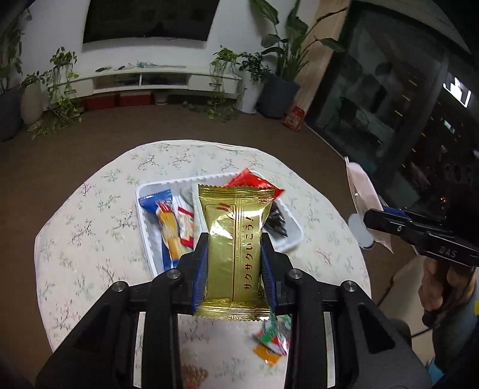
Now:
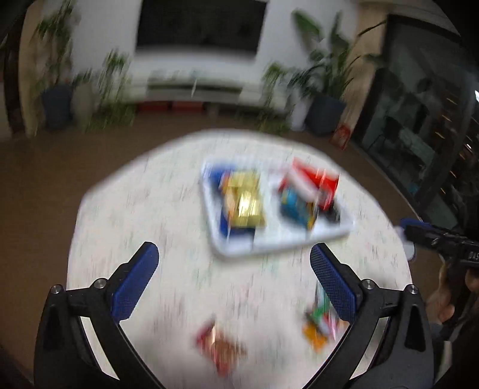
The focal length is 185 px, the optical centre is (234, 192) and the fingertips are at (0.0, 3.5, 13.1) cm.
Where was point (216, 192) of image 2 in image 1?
[152, 219]
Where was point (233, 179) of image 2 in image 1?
[167, 206]
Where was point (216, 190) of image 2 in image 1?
[153, 217]
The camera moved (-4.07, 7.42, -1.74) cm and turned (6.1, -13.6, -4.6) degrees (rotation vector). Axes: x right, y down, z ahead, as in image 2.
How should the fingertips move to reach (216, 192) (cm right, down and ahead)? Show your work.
Match in image 1: (152, 219)
Lens distortion: small
Without the rotation = (152, 219) rotated by (-6.1, 13.6, 4.6) degrees = (197, 232)
Shift in y = 232 - 192 = 40 px
Pixels from centre = 232 - 192 = 40 px
Depth = (focal length · move down - pixels from centre · move ahead) / shift = (185 · 7.42 - 40 · (-1.74)) / 40 = (1372.7 - (-69.6)) / 40 = 1442.3 / 40 = 36.1 cm
Right of the camera = (x - centre x) · depth / focal length = (216 - 234) · 36.1 / 185 = -3.5 cm
Down from the camera = (y - centre y) · depth / focal length = (192 - 192) · 36.1 / 185 = 0.0 cm
Offset = (right, down, depth) - fingertips = (-3.5, 0.0, 36.1) - (0.0, 3.5, 13.1) = (-3.5, -3.5, 23.0) cm
Is that point where the fingertips would close? no
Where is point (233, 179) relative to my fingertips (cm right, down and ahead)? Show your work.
Match in image 1: (167, 206)
Lens distortion: small
Without the rotation = (167, 206) rotated by (-6.1, 13.6, 4.6) degrees = (211, 221)
Shift in y = 221 - 179 = 42 px
Pixels from centre = 221 - 192 = 29 px
Depth = (focal length · move down - pixels from centre · move ahead) / shift = (185 · 7.42 - 29 · (-1.74)) / 42 = (1372.7 - (-50.46)) / 42 = 1423.16 / 42 = 33.9 cm
Right of the camera = (x - centre x) · depth / focal length = (233 - 234) · 33.9 / 185 = -0.2 cm
Down from the camera = (y - centre y) · depth / focal length = (179 - 192) · 33.9 / 185 = -2.4 cm
Offset = (right, down, depth) - fingertips = (-0.2, -2.4, 33.9) - (0.0, 3.5, 13.1) = (-0.2, -5.9, 20.8) cm
Is that point where the fingertips would close? no
